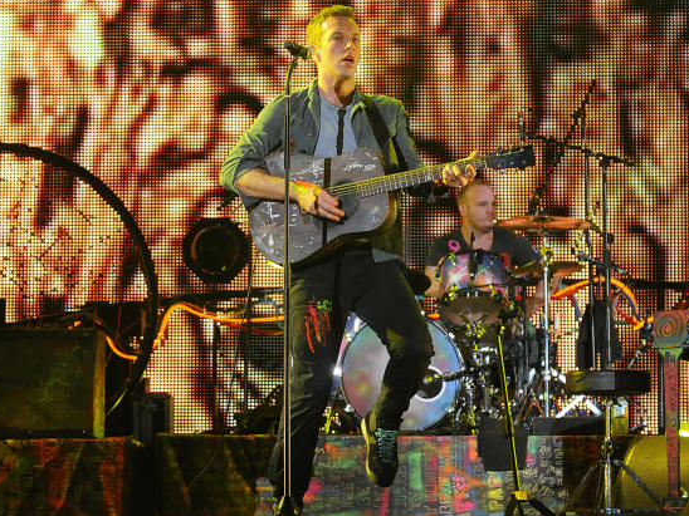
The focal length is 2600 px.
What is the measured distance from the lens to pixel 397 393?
9.48 m

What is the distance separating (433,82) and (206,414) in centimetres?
244

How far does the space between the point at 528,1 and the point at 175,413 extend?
10.8 feet

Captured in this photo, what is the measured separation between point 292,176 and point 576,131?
19.2 ft

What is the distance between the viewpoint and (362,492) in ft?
37.8

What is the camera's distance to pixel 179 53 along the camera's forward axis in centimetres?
1596

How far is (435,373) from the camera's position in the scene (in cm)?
1382

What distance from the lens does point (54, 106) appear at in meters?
15.9

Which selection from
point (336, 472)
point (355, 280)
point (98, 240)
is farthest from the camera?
point (98, 240)

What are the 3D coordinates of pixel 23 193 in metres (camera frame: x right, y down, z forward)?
(-1.93, -0.39, 15.58)

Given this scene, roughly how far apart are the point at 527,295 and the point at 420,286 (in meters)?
4.77

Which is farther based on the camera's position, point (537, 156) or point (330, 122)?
point (537, 156)

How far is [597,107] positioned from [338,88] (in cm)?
592

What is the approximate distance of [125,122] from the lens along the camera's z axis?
15907 millimetres

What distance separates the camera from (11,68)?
1591 centimetres

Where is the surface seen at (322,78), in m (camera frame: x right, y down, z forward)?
(-0.09, -0.70, 10.08)

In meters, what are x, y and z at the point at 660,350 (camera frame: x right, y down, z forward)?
(1.35, 0.40, 11.15)

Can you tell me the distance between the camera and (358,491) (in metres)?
11.5

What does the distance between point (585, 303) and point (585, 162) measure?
1250 millimetres

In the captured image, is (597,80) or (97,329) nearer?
(97,329)

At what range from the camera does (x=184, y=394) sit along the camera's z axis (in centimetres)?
1563

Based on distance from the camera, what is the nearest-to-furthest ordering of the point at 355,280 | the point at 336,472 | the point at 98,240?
the point at 355,280, the point at 336,472, the point at 98,240
